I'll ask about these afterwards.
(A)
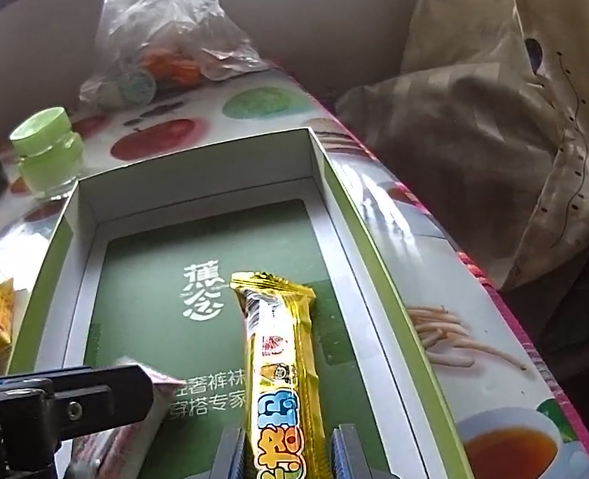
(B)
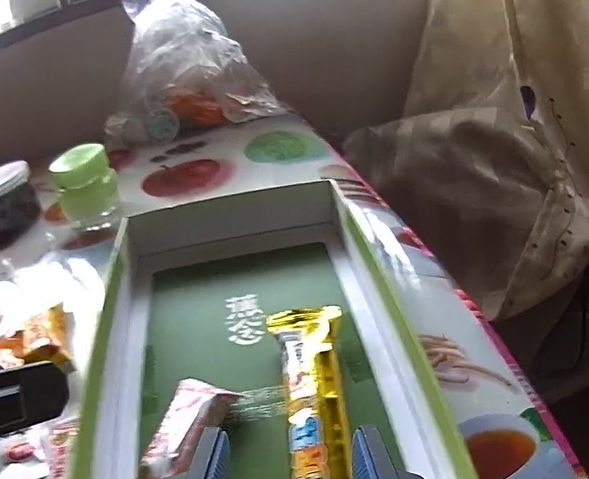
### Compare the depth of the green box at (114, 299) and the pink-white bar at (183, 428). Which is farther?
The green box

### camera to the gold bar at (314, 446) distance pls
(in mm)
147 millimetres

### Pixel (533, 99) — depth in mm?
463 millimetres

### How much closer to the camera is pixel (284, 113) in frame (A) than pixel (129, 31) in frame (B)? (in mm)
182 millimetres

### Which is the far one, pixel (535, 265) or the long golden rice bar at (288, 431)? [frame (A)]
Pixel (535, 265)

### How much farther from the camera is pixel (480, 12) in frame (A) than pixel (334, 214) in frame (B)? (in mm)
238 millimetres

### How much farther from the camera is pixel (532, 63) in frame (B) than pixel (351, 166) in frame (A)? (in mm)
173 millimetres

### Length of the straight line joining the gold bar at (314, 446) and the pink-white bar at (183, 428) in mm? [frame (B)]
56 millimetres

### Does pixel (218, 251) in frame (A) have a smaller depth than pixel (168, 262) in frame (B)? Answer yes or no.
Yes

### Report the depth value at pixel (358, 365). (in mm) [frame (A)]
158 millimetres

